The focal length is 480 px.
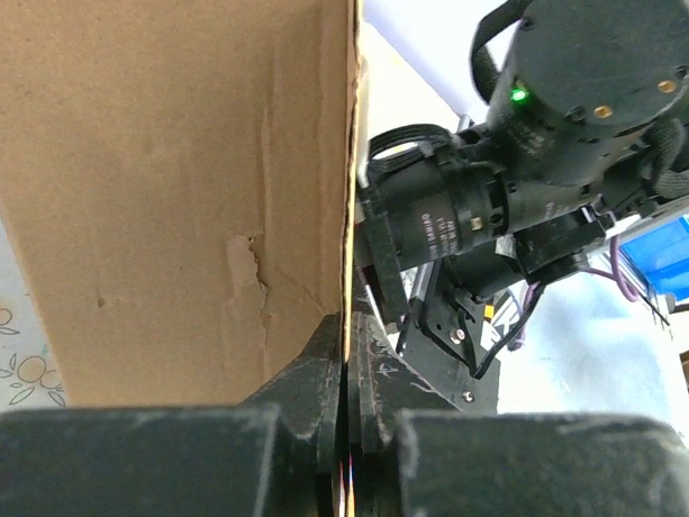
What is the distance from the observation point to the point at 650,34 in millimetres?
150

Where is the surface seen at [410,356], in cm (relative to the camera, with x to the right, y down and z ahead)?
(5.5, 8.2, 39.9)

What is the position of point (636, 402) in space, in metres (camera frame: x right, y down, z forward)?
(0.400, 0.197, 0.640)

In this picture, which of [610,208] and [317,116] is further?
[610,208]

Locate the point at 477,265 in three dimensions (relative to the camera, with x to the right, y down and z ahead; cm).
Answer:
(12.7, 0.7, 45.8)

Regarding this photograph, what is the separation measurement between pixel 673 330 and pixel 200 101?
1029mm

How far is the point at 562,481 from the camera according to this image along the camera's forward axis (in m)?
0.03

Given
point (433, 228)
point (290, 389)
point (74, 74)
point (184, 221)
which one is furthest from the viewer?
point (433, 228)

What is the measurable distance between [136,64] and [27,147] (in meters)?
0.04

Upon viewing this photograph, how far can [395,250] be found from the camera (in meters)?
0.21

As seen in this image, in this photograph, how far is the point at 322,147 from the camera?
0.408 feet

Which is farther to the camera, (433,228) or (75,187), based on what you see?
(433,228)

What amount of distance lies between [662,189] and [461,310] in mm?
250

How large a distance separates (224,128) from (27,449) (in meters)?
0.10

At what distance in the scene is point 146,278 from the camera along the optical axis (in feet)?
0.49

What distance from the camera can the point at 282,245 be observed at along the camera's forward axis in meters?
0.14

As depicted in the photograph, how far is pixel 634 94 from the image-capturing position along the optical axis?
0.15 meters

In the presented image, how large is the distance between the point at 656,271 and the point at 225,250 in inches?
39.21

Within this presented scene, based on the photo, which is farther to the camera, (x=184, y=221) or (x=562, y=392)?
(x=562, y=392)

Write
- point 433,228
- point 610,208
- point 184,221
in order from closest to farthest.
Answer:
point 184,221, point 433,228, point 610,208

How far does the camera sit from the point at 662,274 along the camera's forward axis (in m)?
0.91

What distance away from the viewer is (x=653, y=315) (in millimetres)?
852

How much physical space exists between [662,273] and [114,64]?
103.8 cm
